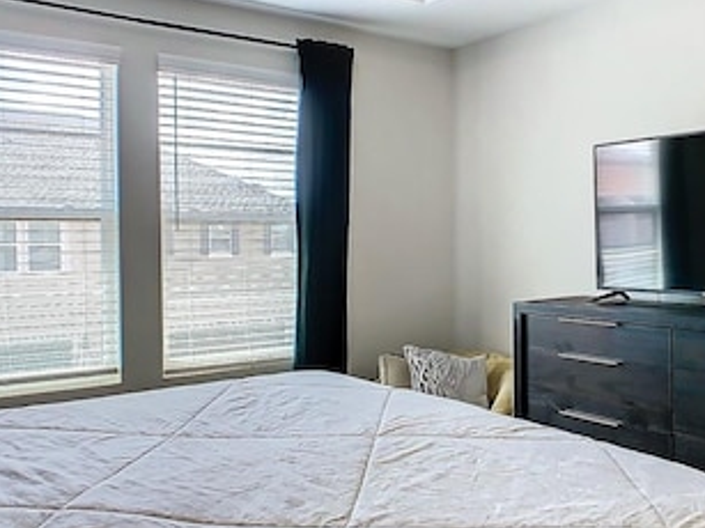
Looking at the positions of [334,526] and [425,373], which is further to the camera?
[425,373]

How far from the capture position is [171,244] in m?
3.65

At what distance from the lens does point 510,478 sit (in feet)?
4.77

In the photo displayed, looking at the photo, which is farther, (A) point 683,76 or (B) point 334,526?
(A) point 683,76

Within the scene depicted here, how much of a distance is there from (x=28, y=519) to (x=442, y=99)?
341cm

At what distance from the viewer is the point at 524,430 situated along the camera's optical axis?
5.88 ft

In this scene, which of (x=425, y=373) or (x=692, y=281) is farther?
(x=425, y=373)

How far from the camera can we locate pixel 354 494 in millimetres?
1423

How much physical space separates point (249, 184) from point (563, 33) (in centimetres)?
169

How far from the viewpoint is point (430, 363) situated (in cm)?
371

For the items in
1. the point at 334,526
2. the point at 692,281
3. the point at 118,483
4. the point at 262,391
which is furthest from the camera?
the point at 692,281

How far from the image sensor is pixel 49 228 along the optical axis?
3403 millimetres

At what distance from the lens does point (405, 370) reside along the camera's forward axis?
152 inches

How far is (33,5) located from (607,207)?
2454mm

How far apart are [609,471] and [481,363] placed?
7.42 feet

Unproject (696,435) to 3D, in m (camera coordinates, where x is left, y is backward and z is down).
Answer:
(-1.17, -2.56, 0.58)

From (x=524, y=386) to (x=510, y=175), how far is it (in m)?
1.24

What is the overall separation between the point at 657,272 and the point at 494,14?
152 cm

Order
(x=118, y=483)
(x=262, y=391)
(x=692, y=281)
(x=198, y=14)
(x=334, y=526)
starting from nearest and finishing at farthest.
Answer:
(x=334, y=526) → (x=118, y=483) → (x=262, y=391) → (x=692, y=281) → (x=198, y=14)

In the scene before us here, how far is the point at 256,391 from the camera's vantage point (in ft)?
7.74

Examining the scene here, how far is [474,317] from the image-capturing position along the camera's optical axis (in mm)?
4295

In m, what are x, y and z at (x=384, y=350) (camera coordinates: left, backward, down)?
(-0.19, -4.19, 0.46)

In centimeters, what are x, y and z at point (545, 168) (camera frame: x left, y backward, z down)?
(-97, -382, -47)
